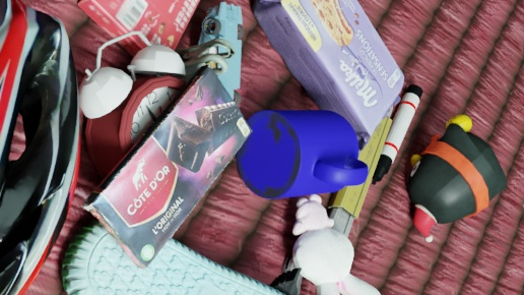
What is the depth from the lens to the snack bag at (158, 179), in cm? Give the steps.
Opposite edges: (233, 98), (114, 237)
True size across the line of sight ≈ 14.1 cm
Size in the image = √((233 - 114)² + (237 - 98)²) = 183 px
Focal length ≈ 930 px
Distance = focal length × true size / size in the image = 930 × 14.1 / 183 = 71.7 cm
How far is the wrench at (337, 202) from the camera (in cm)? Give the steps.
Opposite edges: (392, 122), (279, 290)
True size across the line of sight ≈ 20.8 cm
Size in the image = √((392 - 279)² + (290 - 122)²) = 202 px
Distance = focal length × true size / size in the image = 930 × 20.8 / 202 = 95.8 cm
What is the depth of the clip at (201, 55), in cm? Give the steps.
Opposite edges: (182, 71), (234, 52)
True size across the line of sight ≈ 4.7 cm
Size in the image = √((234 - 182)² + (71 - 52)²) = 55 px
Distance = focal length × true size / size in the image = 930 × 4.7 / 55 = 79.5 cm
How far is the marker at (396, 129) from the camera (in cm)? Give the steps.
Opposite edges: (416, 84), (374, 183)
True size across the line of sight ≈ 12.0 cm
Size in the image = √((416 - 374)² + (183 - 84)²) = 108 px
Distance = focal length × true size / size in the image = 930 × 12.0 / 108 = 103.3 cm
